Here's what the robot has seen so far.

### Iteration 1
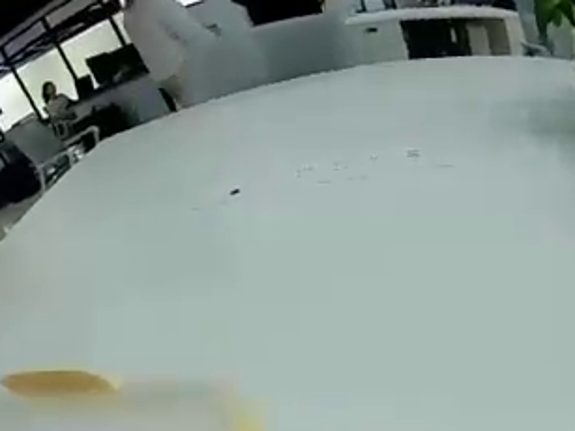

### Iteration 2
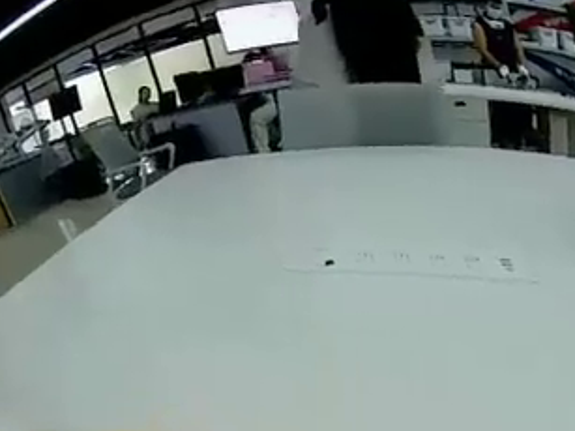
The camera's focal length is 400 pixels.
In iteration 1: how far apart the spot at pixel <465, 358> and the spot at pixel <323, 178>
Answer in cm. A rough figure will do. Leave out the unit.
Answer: 27
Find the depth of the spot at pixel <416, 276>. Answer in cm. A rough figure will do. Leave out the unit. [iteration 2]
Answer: 40
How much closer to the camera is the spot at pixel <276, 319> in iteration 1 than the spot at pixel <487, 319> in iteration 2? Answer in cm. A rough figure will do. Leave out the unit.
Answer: 6
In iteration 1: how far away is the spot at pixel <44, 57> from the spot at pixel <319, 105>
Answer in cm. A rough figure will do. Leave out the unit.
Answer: 534
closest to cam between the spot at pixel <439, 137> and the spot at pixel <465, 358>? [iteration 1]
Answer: spot at pixel <465, 358>
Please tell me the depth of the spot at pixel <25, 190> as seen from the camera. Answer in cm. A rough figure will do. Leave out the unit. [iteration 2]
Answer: 381
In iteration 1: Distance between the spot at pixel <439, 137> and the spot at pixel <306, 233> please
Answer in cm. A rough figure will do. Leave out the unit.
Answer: 25
